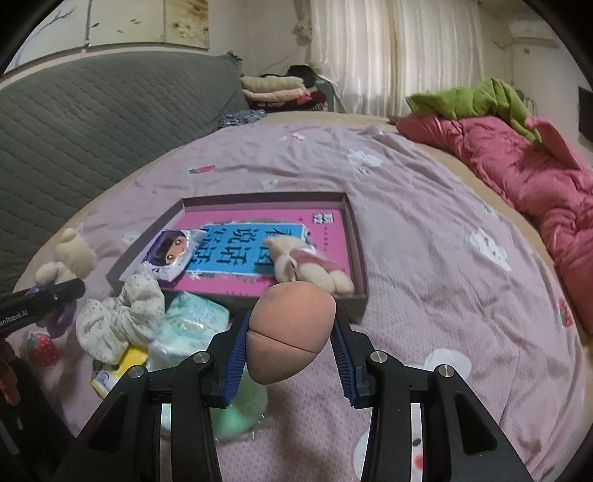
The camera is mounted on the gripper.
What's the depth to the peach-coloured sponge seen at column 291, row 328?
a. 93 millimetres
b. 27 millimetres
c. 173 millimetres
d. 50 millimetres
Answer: a. 93 millimetres
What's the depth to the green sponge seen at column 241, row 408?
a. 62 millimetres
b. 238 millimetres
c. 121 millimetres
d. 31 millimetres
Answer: c. 121 millimetres
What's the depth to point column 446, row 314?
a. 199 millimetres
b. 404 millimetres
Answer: a. 199 millimetres
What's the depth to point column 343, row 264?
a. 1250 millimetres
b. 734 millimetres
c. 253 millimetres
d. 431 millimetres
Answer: c. 253 millimetres
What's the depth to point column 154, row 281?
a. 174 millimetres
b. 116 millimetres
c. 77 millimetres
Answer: a. 174 millimetres
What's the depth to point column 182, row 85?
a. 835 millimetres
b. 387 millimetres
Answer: a. 835 millimetres
